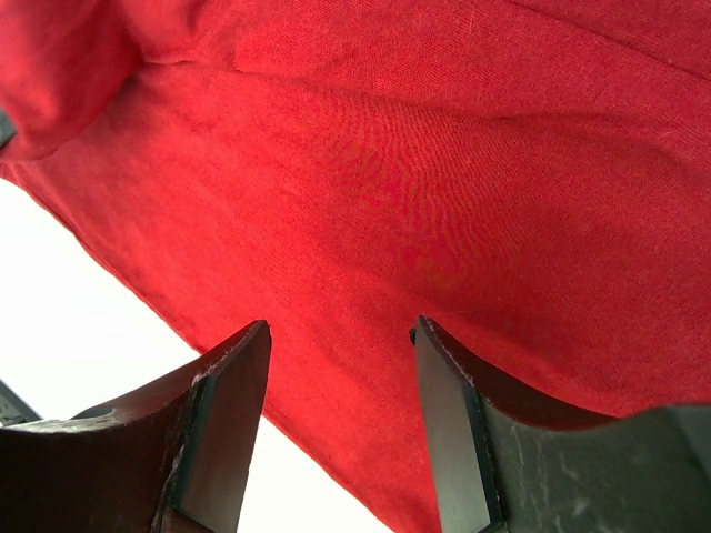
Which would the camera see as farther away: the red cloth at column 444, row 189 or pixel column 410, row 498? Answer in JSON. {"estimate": "pixel column 410, row 498"}
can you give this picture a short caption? a gripper reaches over a red cloth spread on a white surface.
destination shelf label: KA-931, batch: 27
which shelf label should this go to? KA-931
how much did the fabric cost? can't tell from the photo
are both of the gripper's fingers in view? yes, both are
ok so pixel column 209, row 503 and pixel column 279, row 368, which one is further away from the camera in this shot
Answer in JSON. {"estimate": "pixel column 279, row 368"}
